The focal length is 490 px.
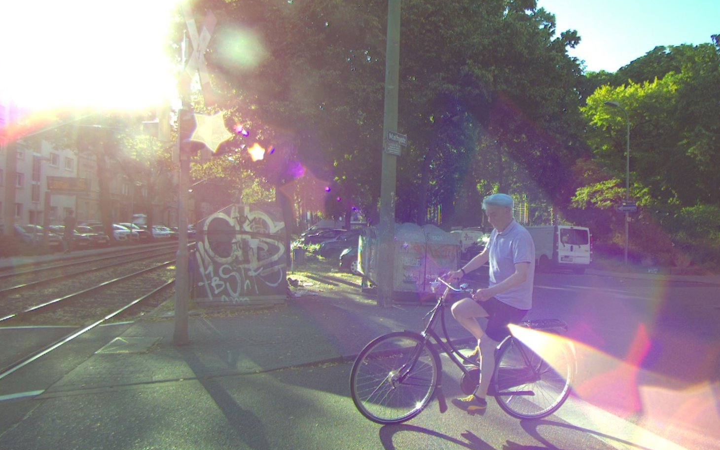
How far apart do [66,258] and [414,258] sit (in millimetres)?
15847

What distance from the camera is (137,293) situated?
467 inches

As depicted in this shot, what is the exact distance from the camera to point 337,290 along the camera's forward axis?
11338 millimetres

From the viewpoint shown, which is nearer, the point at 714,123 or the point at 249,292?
the point at 249,292

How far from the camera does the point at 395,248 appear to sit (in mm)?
9637

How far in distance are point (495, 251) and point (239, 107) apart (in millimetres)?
11116

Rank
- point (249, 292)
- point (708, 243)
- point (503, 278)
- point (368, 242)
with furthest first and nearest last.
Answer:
point (708, 243)
point (368, 242)
point (249, 292)
point (503, 278)

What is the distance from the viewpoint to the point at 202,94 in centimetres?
656

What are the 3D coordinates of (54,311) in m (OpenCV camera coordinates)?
(-5.61, 1.53, 9.18)

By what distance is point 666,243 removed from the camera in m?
21.2

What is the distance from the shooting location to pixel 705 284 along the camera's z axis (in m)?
14.9

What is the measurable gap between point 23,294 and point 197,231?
17.3 ft

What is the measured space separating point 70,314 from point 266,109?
21.8 feet

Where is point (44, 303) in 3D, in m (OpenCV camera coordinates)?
(-6.07, 1.45, 9.64)

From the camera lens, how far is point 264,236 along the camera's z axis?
9.04 metres

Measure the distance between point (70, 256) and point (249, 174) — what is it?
8.91 m

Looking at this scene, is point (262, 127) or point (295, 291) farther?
point (262, 127)

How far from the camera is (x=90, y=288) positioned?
12.0 meters

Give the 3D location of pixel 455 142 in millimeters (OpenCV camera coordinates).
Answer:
(4984, -4148, 25106)

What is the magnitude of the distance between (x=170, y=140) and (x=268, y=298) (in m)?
3.77

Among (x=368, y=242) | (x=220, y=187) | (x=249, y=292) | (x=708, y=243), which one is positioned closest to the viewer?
(x=249, y=292)

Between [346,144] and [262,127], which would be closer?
[262,127]

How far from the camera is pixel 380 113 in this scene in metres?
9.32
